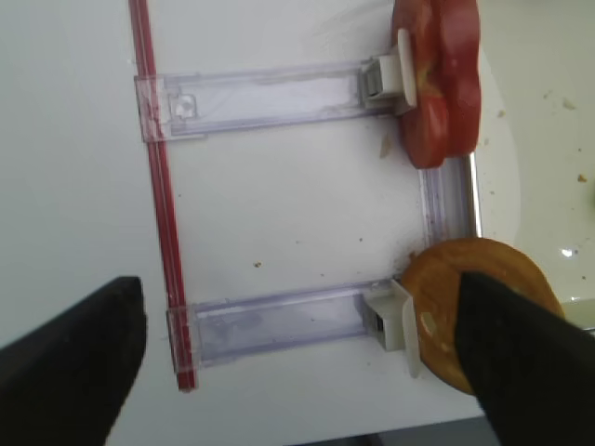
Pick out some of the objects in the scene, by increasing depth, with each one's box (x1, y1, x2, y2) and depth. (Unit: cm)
1. red tomato slice: [433, 0, 482, 157]; 21.0 cm
2. red tomato slice: [392, 0, 449, 168]; 23.3 cm
3. white plastic clip: [361, 30, 416, 114]; 24.0 cm
4. white plastic clip: [364, 281, 421, 378]; 24.8 cm
5. clear plastic rail: [136, 61, 394, 142]; 27.5 cm
6. red strip: [129, 0, 196, 391]; 28.2 cm

